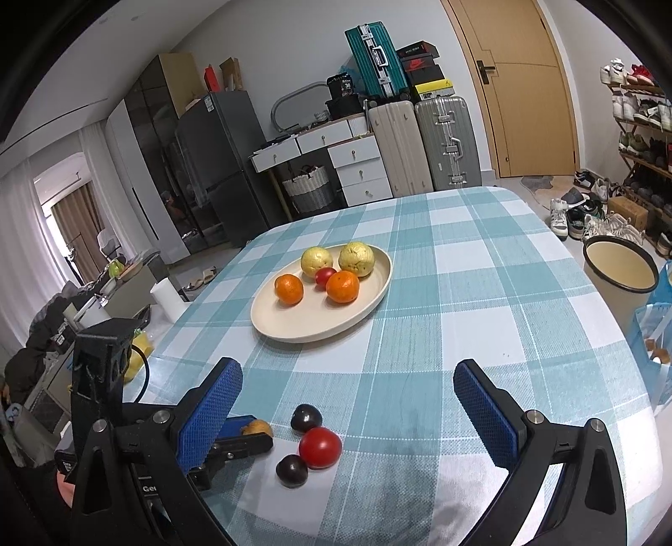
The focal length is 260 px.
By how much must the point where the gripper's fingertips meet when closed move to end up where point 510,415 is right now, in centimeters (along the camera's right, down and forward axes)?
(5.1, 0.3, -6.6)

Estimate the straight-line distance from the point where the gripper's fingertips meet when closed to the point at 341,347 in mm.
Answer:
147

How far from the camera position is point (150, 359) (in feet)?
1.22

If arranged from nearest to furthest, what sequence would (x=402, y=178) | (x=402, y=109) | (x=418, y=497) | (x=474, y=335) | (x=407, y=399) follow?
1. (x=418, y=497)
2. (x=407, y=399)
3. (x=474, y=335)
4. (x=402, y=109)
5. (x=402, y=178)

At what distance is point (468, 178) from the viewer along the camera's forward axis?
1673mm

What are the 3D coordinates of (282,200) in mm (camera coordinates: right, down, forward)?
(-586, -813, 2187)

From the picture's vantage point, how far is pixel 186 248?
9.469 ft

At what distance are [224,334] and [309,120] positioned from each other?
2.34 meters

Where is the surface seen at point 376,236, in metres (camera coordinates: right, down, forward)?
(0.054, -0.102, 0.476)

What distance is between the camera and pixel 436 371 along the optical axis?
0.701 ft

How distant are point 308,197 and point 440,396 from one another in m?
2.06

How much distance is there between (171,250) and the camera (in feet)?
9.50

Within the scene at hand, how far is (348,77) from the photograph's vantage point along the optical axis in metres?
1.47

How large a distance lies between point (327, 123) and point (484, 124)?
1390 mm

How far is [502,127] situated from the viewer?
5.501 ft

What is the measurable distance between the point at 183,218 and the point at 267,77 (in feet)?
6.48

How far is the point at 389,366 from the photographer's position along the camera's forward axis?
23.5 cm

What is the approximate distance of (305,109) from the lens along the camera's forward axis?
76.53 inches

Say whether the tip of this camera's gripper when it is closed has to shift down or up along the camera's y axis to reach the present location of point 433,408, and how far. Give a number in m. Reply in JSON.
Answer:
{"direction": "down", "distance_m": 0.059}

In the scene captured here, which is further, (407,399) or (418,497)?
(407,399)

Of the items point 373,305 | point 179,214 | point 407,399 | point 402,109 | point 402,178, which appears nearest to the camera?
point 407,399

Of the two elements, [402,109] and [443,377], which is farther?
[402,109]

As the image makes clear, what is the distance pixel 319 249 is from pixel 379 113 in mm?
1677

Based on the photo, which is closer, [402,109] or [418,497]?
[418,497]

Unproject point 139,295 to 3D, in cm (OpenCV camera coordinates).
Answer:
(-107.7, 2.6, 101.5)

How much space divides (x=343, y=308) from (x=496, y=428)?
0.26 m

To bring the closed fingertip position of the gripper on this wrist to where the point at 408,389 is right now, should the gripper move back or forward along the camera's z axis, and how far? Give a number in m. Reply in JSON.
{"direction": "forward", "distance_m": 0.079}
